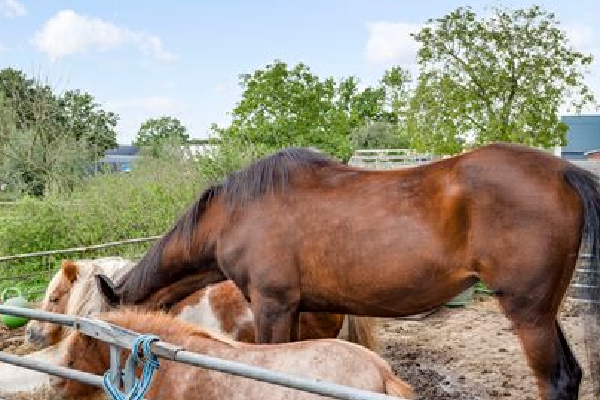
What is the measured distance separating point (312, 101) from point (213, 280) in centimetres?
2144

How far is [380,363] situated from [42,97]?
14.7 m

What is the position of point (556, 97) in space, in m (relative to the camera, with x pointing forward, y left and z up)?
(17.41, -7.26, 2.92)

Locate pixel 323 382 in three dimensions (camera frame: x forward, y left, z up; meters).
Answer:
(1.75, -0.06, -0.51)

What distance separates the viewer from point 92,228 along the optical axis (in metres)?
9.11

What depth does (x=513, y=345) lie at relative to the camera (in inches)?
253

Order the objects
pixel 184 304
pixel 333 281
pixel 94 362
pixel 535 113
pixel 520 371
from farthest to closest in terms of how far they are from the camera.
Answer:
1. pixel 535 113
2. pixel 520 371
3. pixel 184 304
4. pixel 333 281
5. pixel 94 362

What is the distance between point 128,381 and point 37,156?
43.3ft

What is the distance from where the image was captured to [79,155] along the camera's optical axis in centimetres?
1369

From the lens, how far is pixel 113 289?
4.05 meters

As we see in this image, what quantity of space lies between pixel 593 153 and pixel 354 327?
143 ft

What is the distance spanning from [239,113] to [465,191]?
70.4ft

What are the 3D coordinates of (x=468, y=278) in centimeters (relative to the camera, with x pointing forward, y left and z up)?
(343, -93, -43)

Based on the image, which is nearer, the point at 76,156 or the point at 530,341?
the point at 530,341

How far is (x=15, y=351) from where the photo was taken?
559 cm

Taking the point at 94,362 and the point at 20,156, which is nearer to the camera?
the point at 94,362

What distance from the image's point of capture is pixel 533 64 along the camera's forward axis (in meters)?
17.6

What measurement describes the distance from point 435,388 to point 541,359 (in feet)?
6.57

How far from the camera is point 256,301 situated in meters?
3.74

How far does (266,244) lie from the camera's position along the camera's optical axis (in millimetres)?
3696

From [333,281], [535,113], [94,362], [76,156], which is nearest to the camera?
[94,362]

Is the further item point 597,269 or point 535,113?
point 535,113

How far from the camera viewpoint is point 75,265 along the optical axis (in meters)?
4.58
